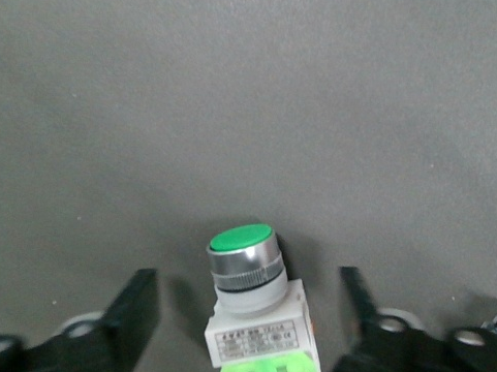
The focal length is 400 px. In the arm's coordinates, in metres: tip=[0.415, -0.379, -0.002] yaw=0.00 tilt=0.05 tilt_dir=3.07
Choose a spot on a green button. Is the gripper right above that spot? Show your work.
Green button: pixel (241, 238)
Spot straight below the gripper: (249, 301)
Gap right in the image ≈ -0.001 m
Gap up in the image ≈ 0.031 m
Image right, in the arm's axes = (cos(yaw), sin(yaw)) = (cos(0.00), sin(0.00)) = (1.000, 0.000)
Image up, in the arm's axes = (-sin(yaw), cos(yaw)) = (0.000, 1.000)
Move = gap right · image right + gap up · image up = -0.001 · (1.000, 0.000) + 0.031 · (0.000, 1.000) = (-0.001, 0.031) m
Target = tip + move = (0.415, -0.379) + (-0.001, 0.031) = (0.414, -0.348) m
Length of the move = √((-0.001)² + 0.031²) = 0.031 m
Lined up (within 0.02 m)? 0.031 ≥ 0.02, so no
